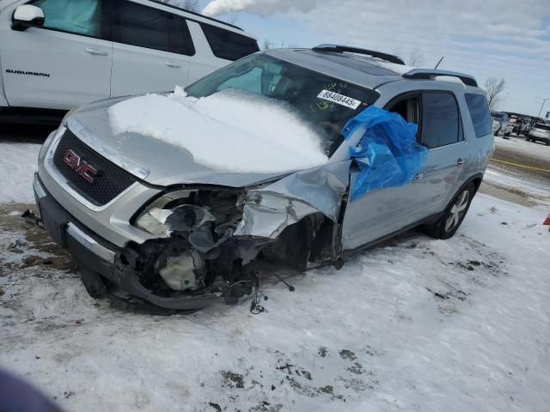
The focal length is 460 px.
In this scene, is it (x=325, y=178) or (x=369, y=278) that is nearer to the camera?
(x=325, y=178)

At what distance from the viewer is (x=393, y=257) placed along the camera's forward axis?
4.54m

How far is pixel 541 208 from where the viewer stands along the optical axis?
28.5 ft

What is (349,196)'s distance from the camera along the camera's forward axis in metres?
3.25

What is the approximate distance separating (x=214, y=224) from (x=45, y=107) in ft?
12.5

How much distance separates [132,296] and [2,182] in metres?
2.50

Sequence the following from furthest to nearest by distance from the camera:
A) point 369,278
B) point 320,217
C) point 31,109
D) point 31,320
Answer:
point 31,109 → point 369,278 → point 320,217 → point 31,320

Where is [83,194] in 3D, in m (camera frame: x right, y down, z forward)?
(-1.11, -0.07, 2.69)

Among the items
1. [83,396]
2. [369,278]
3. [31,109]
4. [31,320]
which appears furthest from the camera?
[31,109]

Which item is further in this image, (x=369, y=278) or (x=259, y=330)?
(x=369, y=278)

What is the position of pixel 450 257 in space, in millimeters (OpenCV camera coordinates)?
(1902, 563, 4992)

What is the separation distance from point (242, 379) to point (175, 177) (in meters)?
1.15

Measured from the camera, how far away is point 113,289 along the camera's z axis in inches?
114

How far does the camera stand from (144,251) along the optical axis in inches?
102

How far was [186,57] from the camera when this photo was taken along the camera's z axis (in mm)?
6453

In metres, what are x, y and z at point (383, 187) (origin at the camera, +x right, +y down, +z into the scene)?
(0.85, -0.14, 3.62)

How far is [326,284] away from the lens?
362 centimetres

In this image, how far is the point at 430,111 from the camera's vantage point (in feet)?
13.9

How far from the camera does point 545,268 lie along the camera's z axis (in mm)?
5320

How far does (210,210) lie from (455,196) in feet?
11.2

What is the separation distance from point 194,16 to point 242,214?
186 inches

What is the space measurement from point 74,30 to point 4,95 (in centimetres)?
111

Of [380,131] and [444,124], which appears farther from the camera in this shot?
[444,124]
